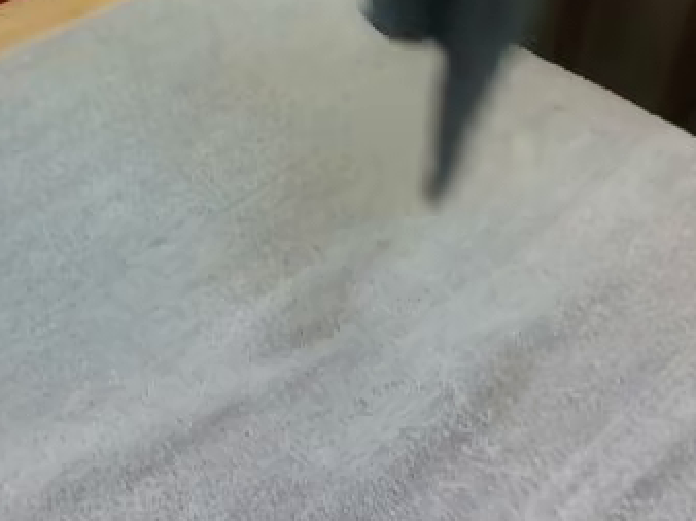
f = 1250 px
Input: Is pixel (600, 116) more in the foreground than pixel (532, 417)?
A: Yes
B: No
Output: B
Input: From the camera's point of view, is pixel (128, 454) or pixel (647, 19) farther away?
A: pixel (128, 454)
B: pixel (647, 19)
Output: B
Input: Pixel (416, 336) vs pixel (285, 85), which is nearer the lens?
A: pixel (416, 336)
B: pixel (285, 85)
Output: A
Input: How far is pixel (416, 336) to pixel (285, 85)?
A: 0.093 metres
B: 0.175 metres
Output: B
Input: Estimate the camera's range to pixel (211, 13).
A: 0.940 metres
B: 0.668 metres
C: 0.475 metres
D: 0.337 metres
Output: B
